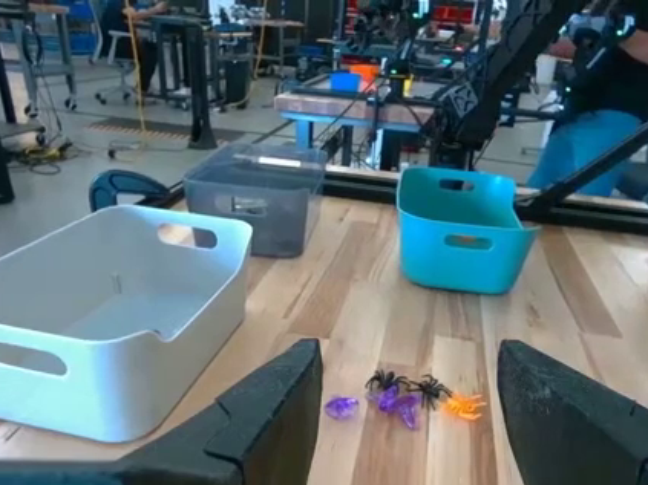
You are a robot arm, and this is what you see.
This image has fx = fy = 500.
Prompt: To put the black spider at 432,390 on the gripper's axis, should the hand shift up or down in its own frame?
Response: down

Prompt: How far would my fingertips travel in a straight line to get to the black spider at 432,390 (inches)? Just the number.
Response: 10.6

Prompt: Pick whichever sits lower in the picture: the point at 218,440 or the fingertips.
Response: The point at 218,440

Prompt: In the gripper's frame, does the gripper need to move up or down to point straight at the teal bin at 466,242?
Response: down

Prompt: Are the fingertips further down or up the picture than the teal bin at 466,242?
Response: Down

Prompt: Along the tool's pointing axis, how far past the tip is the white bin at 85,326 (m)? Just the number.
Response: 0.270

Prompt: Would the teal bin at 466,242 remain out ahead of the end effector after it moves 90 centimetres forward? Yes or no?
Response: No

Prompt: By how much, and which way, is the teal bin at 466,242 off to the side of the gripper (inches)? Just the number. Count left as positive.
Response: -3.5

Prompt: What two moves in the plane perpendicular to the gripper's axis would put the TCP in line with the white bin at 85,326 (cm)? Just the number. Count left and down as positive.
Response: 24.5, 11.9

